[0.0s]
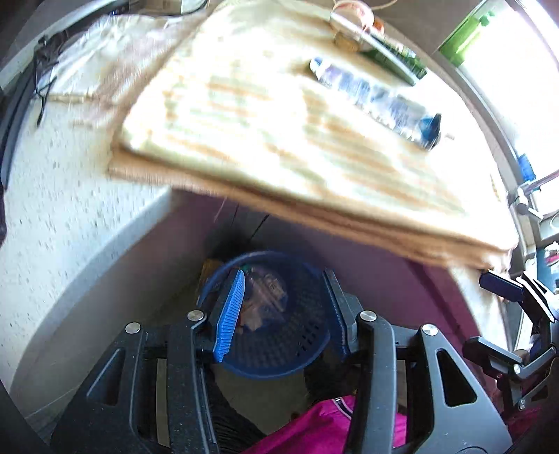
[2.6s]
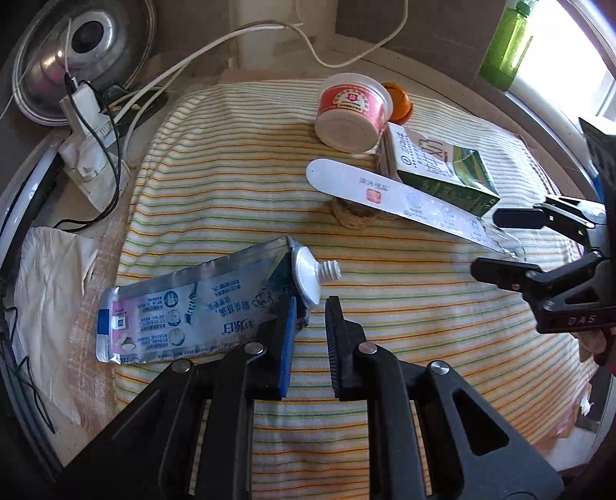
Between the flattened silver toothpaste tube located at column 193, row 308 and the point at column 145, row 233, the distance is 8 cm.
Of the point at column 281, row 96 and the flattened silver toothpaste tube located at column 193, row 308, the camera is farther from the point at column 281, row 96.
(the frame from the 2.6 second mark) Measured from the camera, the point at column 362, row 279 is 15 cm away.
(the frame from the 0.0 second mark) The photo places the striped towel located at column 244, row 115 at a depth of 12 cm.
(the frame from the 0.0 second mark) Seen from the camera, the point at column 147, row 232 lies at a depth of 13 cm.
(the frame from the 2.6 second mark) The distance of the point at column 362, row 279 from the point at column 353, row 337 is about 7 cm.
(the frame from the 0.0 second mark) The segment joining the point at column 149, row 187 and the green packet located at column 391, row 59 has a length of 30 cm.
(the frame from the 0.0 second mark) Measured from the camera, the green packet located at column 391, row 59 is 19 cm away.
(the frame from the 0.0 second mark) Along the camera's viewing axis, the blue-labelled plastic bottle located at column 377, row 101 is 17 cm out.
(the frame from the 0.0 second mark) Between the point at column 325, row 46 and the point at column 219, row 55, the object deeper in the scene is the point at column 325, row 46.
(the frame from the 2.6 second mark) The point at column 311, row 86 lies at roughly 26 cm from the camera.
